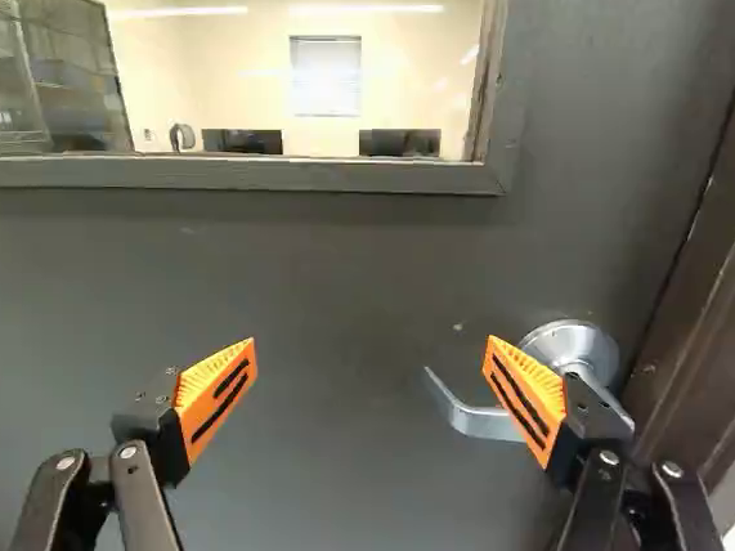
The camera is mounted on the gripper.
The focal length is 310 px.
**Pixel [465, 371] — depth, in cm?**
around 26.1 cm

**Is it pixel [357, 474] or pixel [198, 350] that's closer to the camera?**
pixel [198, 350]

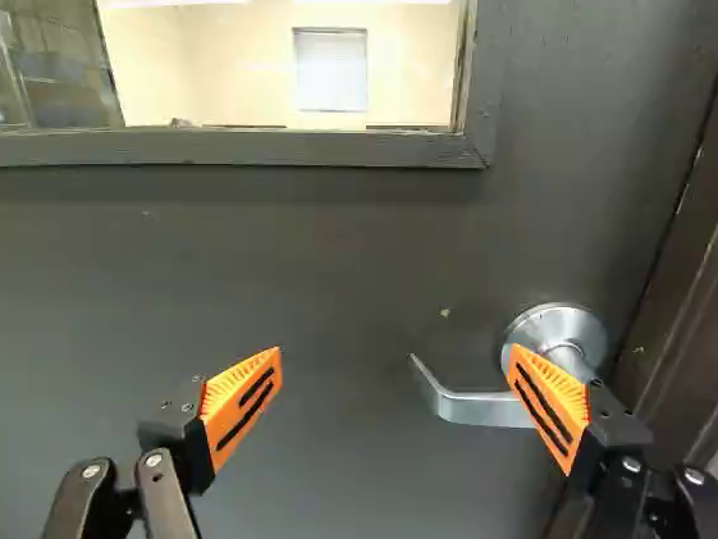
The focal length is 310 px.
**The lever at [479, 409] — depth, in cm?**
around 19.3 cm

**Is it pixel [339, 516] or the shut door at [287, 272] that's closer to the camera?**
the shut door at [287, 272]

